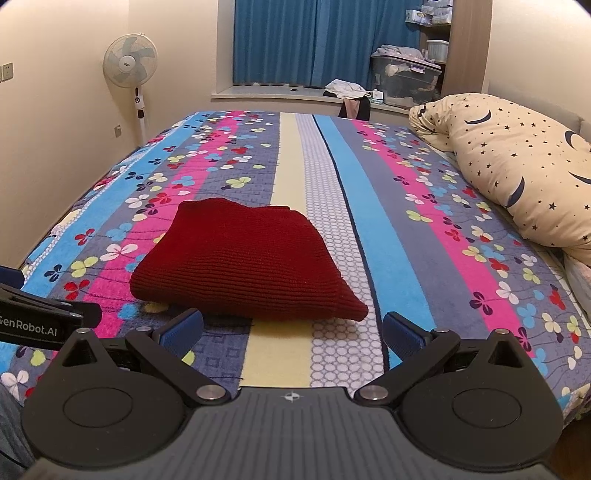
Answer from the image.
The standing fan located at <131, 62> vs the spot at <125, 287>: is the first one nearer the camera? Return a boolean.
False
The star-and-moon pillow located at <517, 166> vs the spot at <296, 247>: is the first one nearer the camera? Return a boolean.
False
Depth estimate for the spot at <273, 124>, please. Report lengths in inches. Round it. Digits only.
53
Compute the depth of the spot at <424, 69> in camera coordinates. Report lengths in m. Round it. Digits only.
1.75
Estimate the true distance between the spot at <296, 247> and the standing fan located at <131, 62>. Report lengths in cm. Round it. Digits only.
198
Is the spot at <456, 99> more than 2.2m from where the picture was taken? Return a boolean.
False
